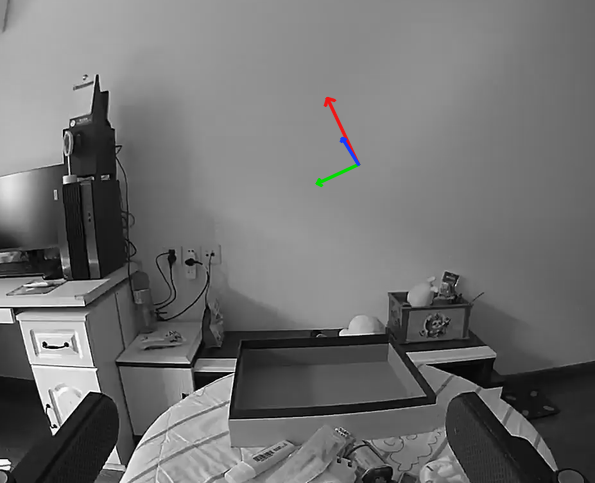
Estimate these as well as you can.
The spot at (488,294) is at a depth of 1.77 meters.
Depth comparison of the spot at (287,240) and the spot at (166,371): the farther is the spot at (287,240).
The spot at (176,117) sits 1.60 meters from the camera.
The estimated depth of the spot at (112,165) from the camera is 1.49 meters.
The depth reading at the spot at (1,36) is 1.49 meters.
